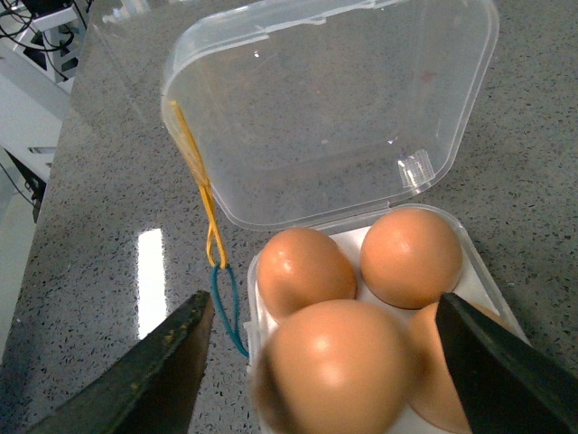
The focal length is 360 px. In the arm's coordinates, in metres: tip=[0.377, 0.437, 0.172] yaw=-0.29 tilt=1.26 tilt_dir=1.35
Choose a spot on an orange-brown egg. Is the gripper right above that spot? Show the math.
Orange-brown egg: at (340, 371)
Going straight down, the gripper lands at: (319, 309)
Error right in the image ≈ 0.004 m
Error up in the image ≈ -0.018 m
Image right, in the arm's axes = (cos(yaw), sin(yaw)) = (cos(-0.29), sin(-0.29)) = (0.958, -0.286)
Image up, in the arm's axes = (-sin(yaw), cos(yaw)) = (0.286, 0.958)
Move = error right × image right + error up × image up = 0.004 × (0.958, -0.286) + (-0.018) × (0.286, 0.958) = (-0.001, -0.018) m
Goal = tip + move = (0.377, 0.437) + (-0.001, -0.018) = (0.376, 0.419) m
Distance to move = √((-0.001)² + (-0.018)²) = 0.018 m
Lined up (within 0.02 m)? 0.018 < 0.02, so yes
